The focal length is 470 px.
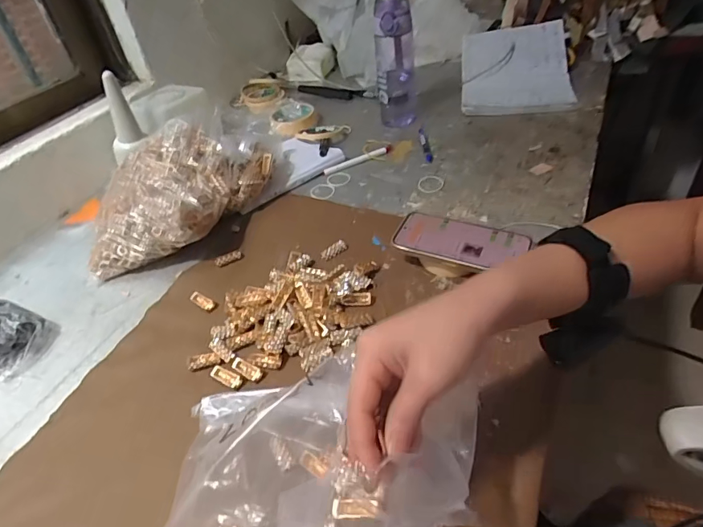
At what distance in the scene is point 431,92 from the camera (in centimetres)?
98.6

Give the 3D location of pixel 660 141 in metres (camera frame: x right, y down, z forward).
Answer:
(0.910, -0.359, 1.394)

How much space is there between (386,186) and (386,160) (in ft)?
0.256

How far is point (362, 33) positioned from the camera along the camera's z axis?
1.133 m

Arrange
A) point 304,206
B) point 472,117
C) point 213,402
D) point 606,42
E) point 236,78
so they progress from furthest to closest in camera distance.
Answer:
point 236,78 > point 606,42 > point 472,117 > point 304,206 > point 213,402

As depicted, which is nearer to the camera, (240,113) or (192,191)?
(192,191)

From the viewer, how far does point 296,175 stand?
2.612ft

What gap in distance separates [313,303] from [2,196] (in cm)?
55.9

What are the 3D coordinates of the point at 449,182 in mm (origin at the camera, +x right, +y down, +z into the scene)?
(151, -125, 728)

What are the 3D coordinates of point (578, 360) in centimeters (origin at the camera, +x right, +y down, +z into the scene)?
(18.3, 7.8, 38.1)

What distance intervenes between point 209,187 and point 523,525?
556 millimetres

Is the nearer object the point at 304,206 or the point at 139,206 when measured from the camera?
the point at 139,206

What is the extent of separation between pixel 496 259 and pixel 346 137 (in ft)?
1.529

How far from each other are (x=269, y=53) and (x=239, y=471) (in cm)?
103.8

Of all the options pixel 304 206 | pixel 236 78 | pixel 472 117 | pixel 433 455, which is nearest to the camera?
pixel 433 455

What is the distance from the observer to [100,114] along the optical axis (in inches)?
32.20

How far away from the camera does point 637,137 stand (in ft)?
4.403

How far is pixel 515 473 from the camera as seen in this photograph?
15.37 inches

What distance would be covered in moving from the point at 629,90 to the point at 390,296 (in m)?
1.044

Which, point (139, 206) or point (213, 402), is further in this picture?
point (139, 206)

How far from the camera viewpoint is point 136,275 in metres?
0.652

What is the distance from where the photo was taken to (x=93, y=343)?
0.564 meters

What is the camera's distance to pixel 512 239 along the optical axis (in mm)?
565
